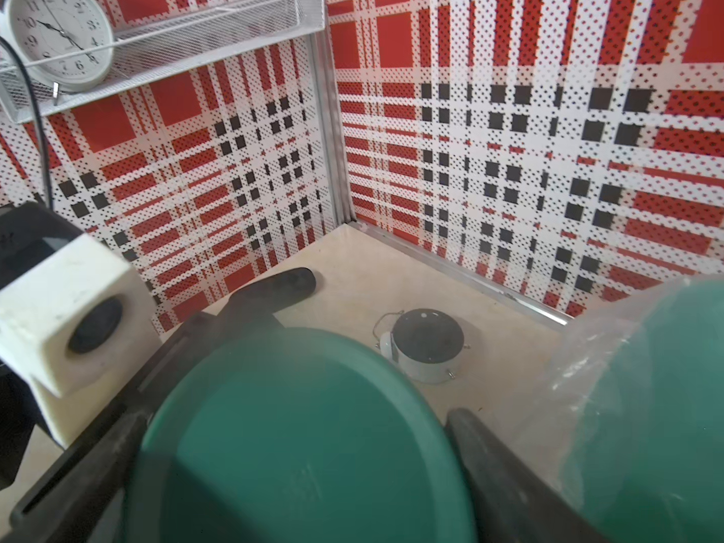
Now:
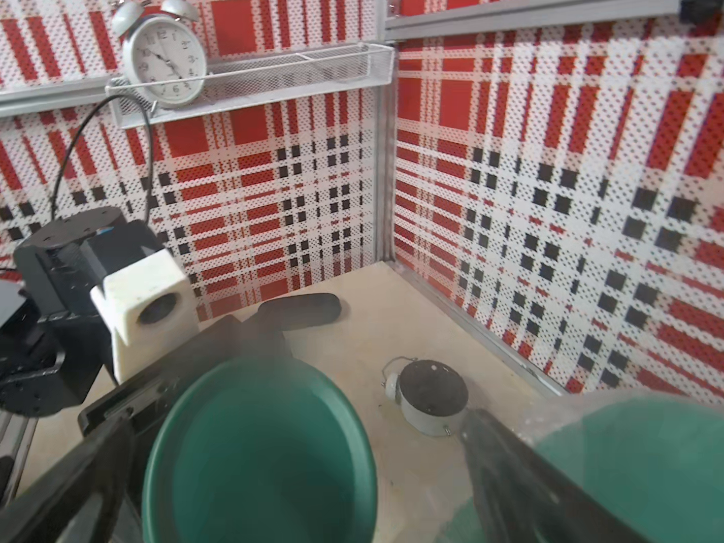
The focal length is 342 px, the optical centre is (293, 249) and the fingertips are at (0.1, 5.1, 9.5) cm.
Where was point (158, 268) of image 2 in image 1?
[81, 264]
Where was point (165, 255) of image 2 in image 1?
[91, 244]
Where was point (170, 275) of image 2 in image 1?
[104, 269]
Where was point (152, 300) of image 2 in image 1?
[82, 316]
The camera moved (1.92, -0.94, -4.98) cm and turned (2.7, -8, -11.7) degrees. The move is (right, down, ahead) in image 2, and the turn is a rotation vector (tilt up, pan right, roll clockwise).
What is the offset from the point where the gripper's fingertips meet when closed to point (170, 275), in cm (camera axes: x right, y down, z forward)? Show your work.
Match in image 1: (104, 269)
Lens distortion: small, but non-square pixels can throw off triangulation
Depth by eye ≈ 16.7 cm
Right of the camera = (x - centre x) × depth / focal length = (170 - 293) × 16.7 / 342 = -6.0 cm
Down from the camera = (y - centre y) × depth / focal length = (275 - 249) × 16.7 / 342 = 1.3 cm
From the fingertips = (right, down, depth) - fingertips = (-6.0, 1.3, 16.7) - (0.1, 5.1, 9.5) = (-6.1, -3.8, 7.2) cm
Is that point where the fingertips would close? no
